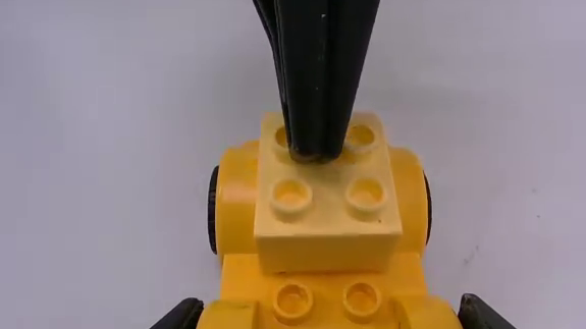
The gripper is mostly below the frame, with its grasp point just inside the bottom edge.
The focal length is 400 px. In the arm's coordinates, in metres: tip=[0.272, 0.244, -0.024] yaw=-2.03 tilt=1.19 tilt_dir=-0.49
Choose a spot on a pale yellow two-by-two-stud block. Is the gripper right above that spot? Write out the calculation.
Pale yellow two-by-two-stud block: pixel (328, 219)
Where the gripper would land: (330, 320)
Offset right in the picture: about -0.002 m
Offset up in the picture: about 0.013 m
Picture right, in the arm's axes = (cos(yaw), sin(yaw)) = (cos(-2.03), sin(-2.03)) = (-0.443, -0.896)
Picture up, in the arm's axes = (-sin(yaw), cos(yaw)) = (0.896, -0.443)
Move = offset right * picture right + offset up * picture up = -0.002 * (-0.443, -0.896) + 0.013 * (0.896, -0.443) = (0.013, -0.004) m
New position = tip + move = (0.272, 0.244) + (0.013, -0.004) = (0.285, 0.240) m
Distance to move = sqrt(0.013^2 + (-0.004)^2) = 0.014 m
Lined up (within 0.02 m)? 0.014 < 0.02, so yes
